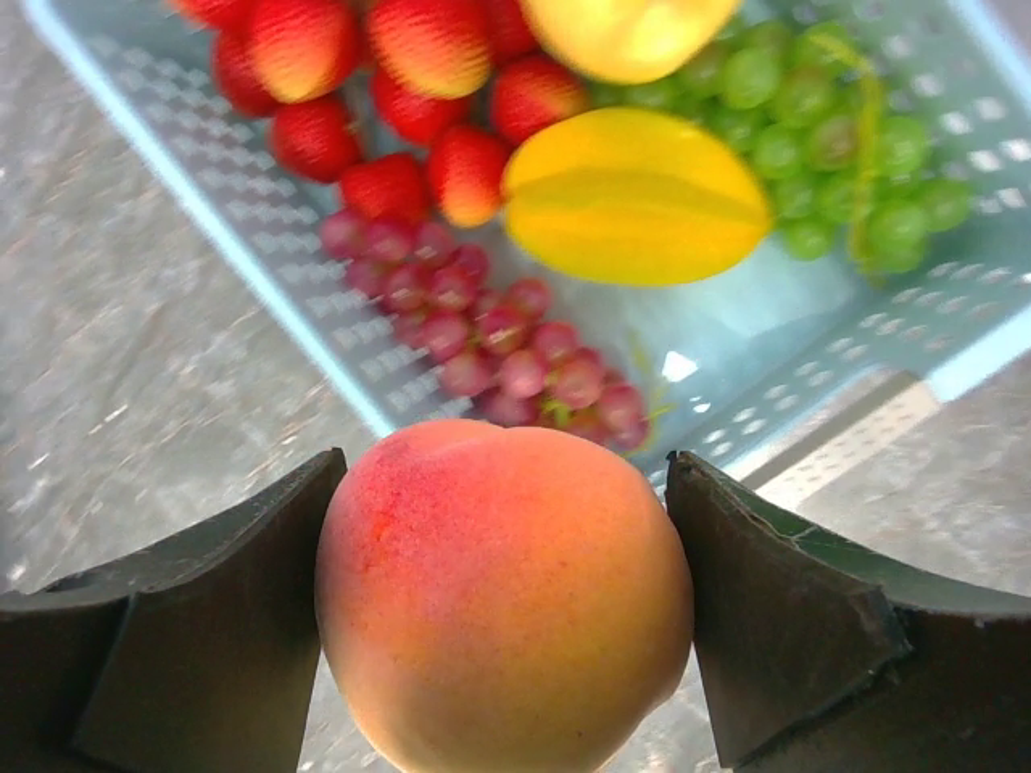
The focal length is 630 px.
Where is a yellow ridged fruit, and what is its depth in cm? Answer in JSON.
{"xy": [637, 194], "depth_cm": 21.6}
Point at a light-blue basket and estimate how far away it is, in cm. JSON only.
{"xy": [210, 194], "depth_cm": 21.4}
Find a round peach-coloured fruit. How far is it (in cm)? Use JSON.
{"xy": [500, 644], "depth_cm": 9.1}
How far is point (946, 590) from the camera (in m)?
0.07
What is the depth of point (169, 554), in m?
0.09
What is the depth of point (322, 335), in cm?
21.2
